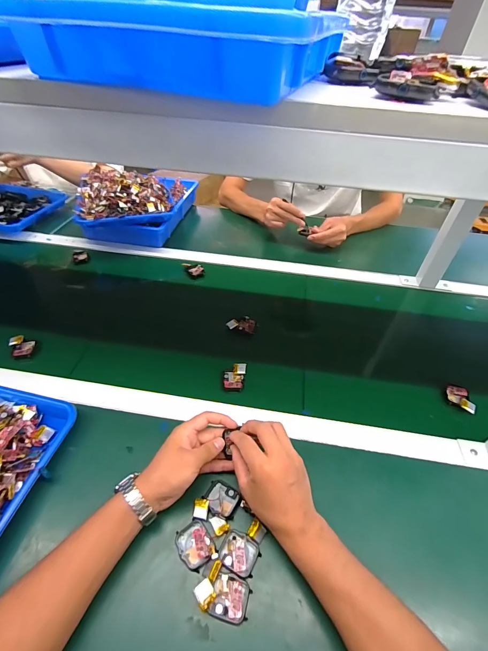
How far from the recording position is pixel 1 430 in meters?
0.427

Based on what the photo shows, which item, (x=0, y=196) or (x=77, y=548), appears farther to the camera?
(x=0, y=196)

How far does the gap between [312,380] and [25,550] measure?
46.0cm

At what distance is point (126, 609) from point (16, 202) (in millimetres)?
1032

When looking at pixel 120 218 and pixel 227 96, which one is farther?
pixel 120 218

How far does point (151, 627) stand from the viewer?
1.072ft

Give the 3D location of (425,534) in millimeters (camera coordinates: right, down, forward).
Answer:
(227, 261, 388)

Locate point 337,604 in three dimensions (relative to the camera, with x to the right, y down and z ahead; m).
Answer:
(0.092, 0.273, 0.304)

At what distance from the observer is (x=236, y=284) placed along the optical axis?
76.9cm

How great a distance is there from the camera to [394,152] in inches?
9.36

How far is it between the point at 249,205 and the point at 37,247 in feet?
2.174

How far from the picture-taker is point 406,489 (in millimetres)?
422

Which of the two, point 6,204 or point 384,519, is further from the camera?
point 6,204

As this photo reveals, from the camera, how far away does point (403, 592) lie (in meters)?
0.356

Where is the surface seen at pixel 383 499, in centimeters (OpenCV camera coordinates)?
(18.6, 23.2, 41.5)

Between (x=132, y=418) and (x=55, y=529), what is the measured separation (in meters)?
0.158

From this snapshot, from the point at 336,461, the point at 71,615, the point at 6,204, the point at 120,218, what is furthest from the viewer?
the point at 6,204

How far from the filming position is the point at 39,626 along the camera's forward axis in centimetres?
28.1

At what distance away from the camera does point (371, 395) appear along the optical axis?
22.06 inches

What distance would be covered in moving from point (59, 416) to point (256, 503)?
0.314m

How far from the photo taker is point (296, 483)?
1.161ft

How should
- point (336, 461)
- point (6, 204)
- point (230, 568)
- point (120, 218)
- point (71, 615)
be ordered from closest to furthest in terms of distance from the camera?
point (71, 615), point (230, 568), point (336, 461), point (120, 218), point (6, 204)

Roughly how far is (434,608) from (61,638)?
389mm
